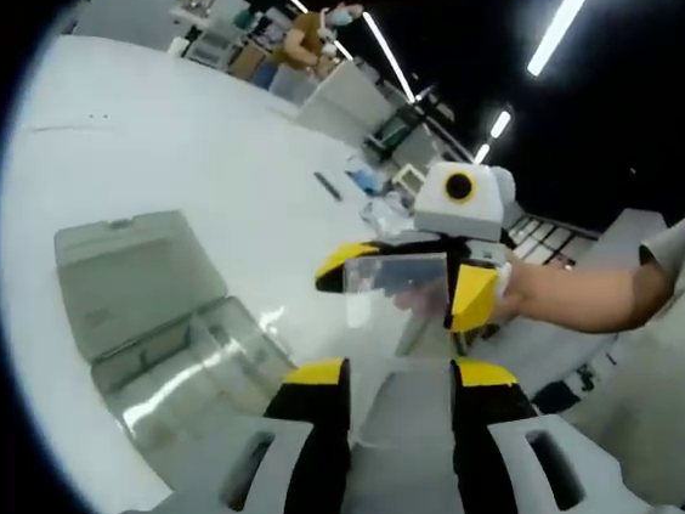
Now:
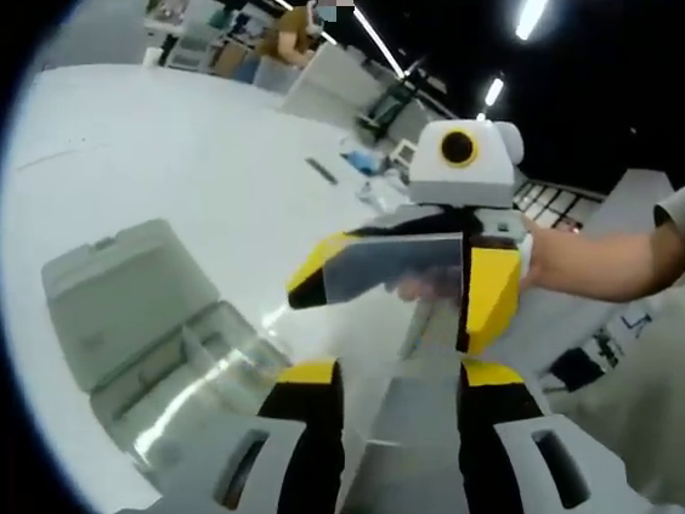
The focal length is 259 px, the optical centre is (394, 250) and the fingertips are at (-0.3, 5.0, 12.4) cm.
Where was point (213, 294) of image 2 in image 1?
[222, 289]
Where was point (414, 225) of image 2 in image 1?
[414, 246]
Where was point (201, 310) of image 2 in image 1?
[209, 302]
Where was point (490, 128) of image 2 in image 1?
[487, 173]
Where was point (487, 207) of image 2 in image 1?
[478, 239]
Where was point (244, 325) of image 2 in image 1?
[249, 320]
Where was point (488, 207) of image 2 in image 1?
[479, 239]
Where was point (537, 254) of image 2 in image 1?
[517, 282]
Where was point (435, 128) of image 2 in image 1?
[441, 168]
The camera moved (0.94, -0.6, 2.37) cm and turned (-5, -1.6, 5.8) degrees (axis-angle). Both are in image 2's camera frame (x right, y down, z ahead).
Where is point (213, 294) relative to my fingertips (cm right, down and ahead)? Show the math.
Same point in image 1: (222, 289)
Lens distortion: too large to triangulate
Estimated depth ≈ 18.7 cm
Right of the camera ≈ -16.2 cm
Down from the camera ≈ 4.0 cm
From the fingertips = (right, down, depth) - fingertips = (-16.2, 4.0, 18.7) - (-0.3, 5.0, 12.4) = (-15.9, -1.0, 6.3) cm
Is that point where the fingertips would close? no
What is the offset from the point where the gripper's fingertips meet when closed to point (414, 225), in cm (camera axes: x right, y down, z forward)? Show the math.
Same point in image 1: (414, 246)
Lens distortion: small
Without the rotation = (414, 246) rotated by (5, 1.6, -5.8) degrees = (420, 221)
Parallax in x = 420 - 414 = 6 px, too small to triangulate
Estimated depth ≈ 16.4 cm
Right of the camera = (x - centre x) · depth / focal length = (414 - 394) · 16.4 / 259 = 1.3 cm
Down from the camera = (y - centre y) · depth / focal length = (225 - 250) · 16.4 / 259 = -1.6 cm
From the fingertips = (right, down, depth) - fingertips = (1.3, -1.6, 16.4) - (-0.3, 5.0, 12.4) = (1.6, -6.6, 4.0) cm
Is that point where the fingertips would close? no
